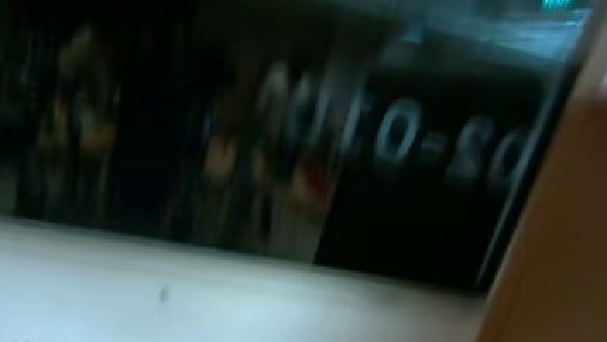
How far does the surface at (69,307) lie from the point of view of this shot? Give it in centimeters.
Roughly 67.4 cm.
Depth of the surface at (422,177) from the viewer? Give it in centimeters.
Roughly 73.6 cm.
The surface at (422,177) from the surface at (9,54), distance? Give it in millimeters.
Roughly 617 mm.
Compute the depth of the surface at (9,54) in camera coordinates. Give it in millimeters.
Roughly 572 mm.
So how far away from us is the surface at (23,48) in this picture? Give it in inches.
Roughly 22.6 in.
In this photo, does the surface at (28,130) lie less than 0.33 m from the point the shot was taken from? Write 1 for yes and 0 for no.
0
